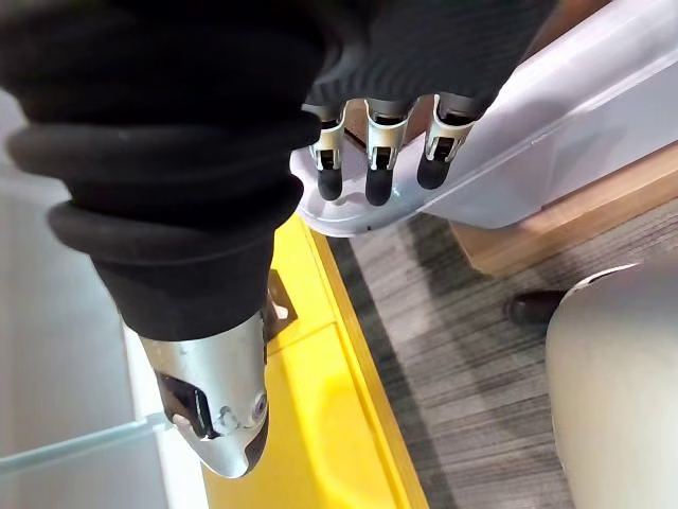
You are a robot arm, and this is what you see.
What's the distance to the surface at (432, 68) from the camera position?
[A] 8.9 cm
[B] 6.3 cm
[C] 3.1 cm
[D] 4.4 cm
[B] 6.3 cm
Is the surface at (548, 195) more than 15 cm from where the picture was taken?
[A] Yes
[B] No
[A] Yes
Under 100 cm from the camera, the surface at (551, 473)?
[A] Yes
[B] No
[A] Yes
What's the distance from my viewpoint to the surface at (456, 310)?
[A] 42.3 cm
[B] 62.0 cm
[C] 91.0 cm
[B] 62.0 cm
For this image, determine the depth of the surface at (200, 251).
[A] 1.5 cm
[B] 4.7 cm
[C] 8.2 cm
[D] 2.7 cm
[B] 4.7 cm
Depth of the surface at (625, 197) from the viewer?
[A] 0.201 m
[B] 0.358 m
[B] 0.358 m
